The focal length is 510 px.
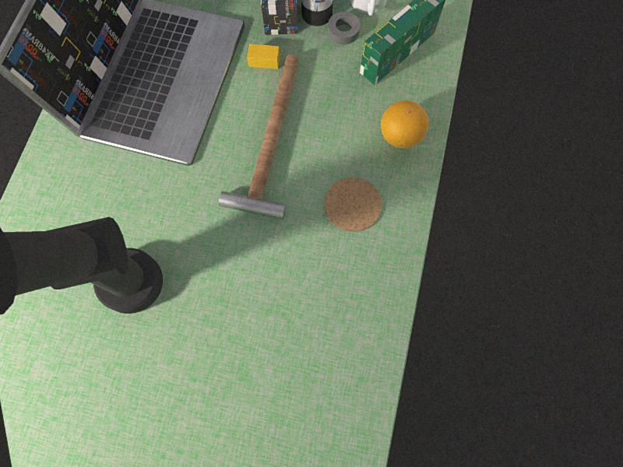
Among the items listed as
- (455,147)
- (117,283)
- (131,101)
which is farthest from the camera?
(455,147)

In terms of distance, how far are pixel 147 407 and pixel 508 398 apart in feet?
3.811

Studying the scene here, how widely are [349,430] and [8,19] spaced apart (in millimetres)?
2051

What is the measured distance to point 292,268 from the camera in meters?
0.834

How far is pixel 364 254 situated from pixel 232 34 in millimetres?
489

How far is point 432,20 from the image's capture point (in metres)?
0.917

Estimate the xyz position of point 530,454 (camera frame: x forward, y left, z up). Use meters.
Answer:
(1.486, -0.640, -0.645)

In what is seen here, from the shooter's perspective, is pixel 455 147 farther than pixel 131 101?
Yes

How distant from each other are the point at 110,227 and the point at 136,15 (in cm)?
53.0

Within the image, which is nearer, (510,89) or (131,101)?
(131,101)

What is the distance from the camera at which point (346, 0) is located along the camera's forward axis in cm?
99.8

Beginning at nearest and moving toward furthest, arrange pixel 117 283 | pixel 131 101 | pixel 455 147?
1. pixel 117 283
2. pixel 131 101
3. pixel 455 147

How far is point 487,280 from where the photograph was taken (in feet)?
5.392

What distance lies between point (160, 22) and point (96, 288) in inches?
20.46

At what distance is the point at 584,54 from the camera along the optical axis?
6.249 ft

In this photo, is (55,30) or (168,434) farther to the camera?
(55,30)

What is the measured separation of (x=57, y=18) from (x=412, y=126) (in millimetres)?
594

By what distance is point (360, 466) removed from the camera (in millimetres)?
743

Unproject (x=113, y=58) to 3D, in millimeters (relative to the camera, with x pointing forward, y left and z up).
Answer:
(940, 366, 323)

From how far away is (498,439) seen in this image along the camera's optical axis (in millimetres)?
1498

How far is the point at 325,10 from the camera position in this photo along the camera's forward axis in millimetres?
945

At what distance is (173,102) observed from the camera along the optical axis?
0.916 metres

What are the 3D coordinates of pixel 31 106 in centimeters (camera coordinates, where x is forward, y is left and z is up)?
(184.7, 101.7, 46.2)
